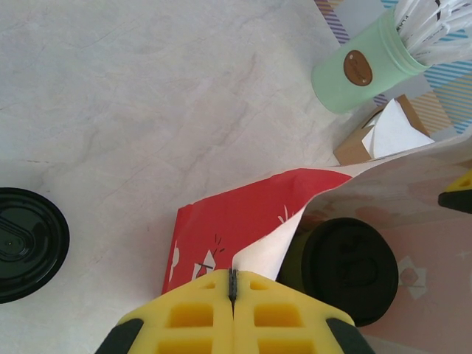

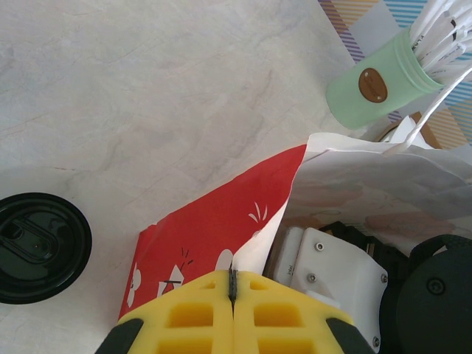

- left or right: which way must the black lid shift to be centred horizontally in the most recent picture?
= right
